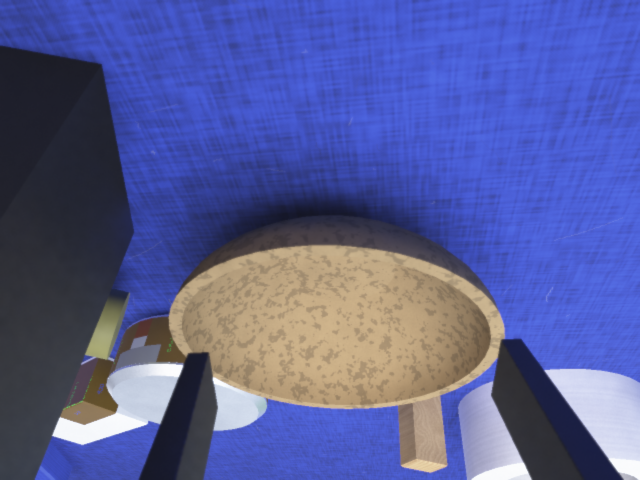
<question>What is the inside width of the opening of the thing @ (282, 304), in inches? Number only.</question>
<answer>4.5</answer>
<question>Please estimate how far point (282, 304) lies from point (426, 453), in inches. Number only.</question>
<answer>4.5</answer>
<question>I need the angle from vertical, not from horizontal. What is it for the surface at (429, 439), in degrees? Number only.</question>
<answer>0</answer>
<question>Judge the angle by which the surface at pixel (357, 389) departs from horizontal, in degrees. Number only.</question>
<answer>71</answer>
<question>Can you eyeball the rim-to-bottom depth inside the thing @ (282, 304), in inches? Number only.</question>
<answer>1.5</answer>
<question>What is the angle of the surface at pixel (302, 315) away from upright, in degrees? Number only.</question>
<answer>56</answer>
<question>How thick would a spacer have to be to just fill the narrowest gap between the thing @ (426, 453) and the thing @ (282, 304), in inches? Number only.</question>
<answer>1.7</answer>
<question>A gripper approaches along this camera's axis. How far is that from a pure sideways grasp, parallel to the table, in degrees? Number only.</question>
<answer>40</answer>
